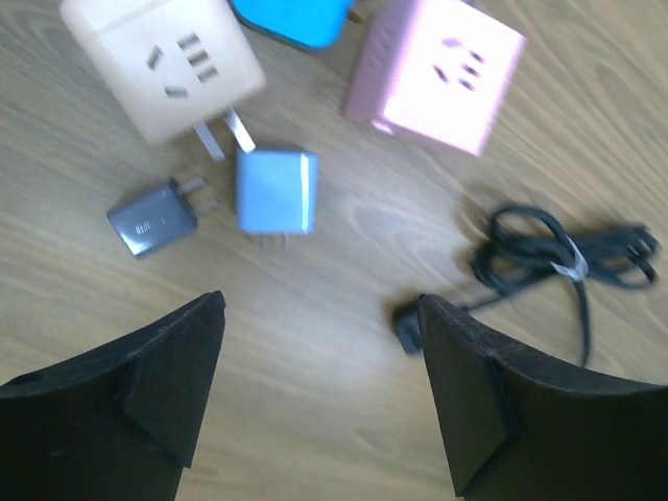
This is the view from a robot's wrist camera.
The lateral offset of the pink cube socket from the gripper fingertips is 2.0 in to the right.
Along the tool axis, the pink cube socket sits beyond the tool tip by 3.9 in.
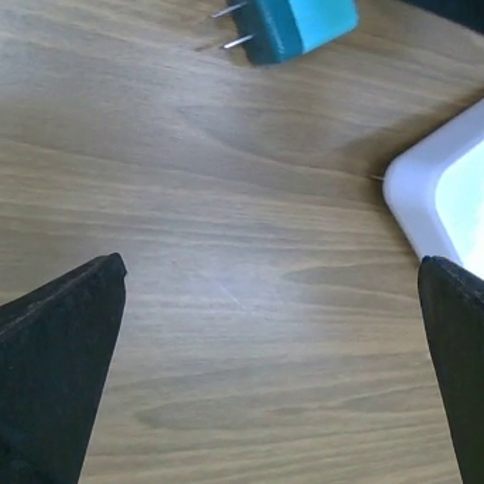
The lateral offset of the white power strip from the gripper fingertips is 3.5 in to the right.
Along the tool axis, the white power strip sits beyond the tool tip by 3.4 in.
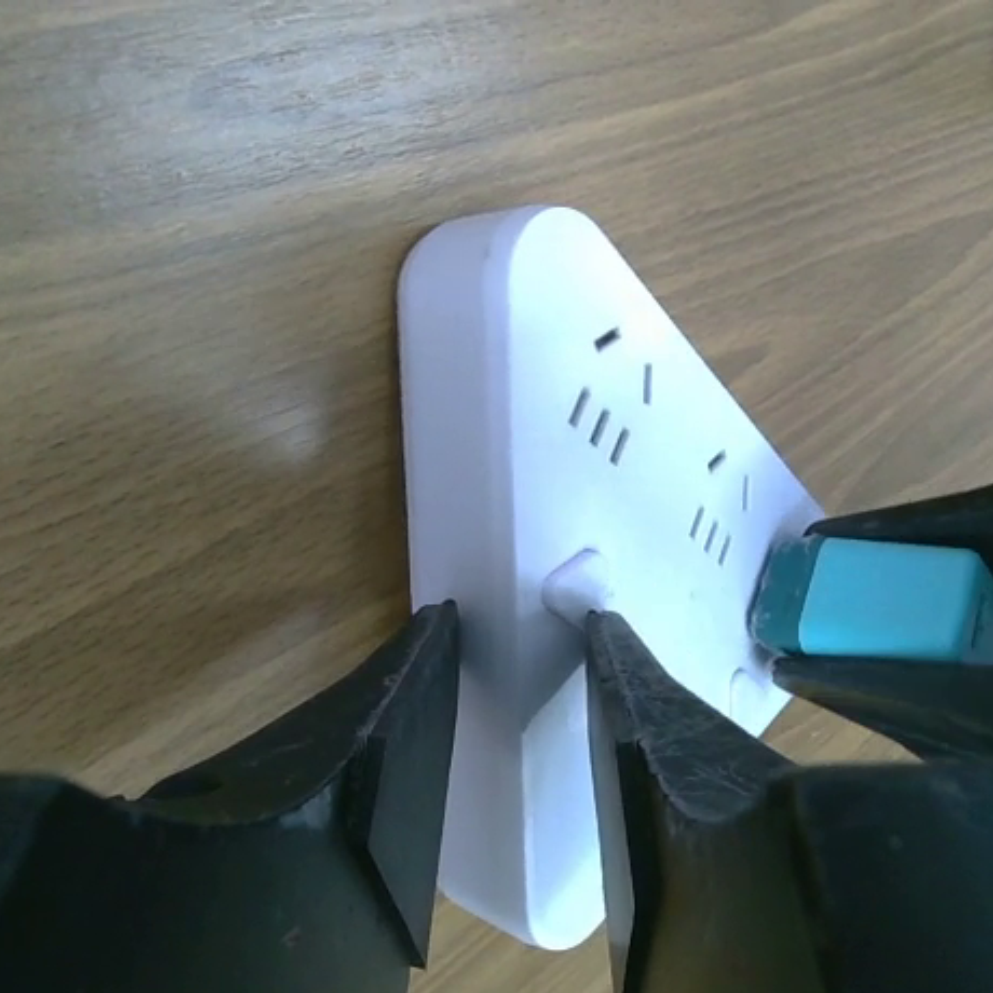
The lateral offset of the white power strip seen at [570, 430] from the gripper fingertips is 0.3 in to the right.
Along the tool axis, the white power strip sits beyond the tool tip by 0.9 in.
